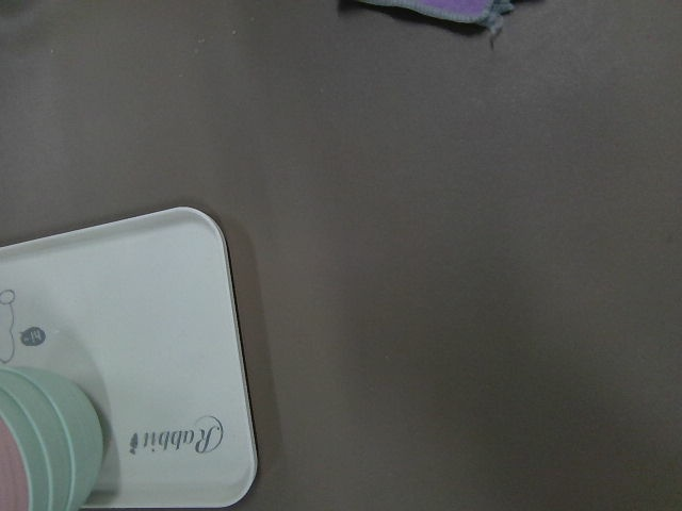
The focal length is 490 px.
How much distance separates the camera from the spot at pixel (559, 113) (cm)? 29.6 cm
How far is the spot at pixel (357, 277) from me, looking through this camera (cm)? 33.6 cm
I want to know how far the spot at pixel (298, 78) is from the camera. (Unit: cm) 34.7 cm
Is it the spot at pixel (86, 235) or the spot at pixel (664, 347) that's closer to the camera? the spot at pixel (664, 347)
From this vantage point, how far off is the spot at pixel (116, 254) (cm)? 39.4 cm
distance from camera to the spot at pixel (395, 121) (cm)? 32.7 cm
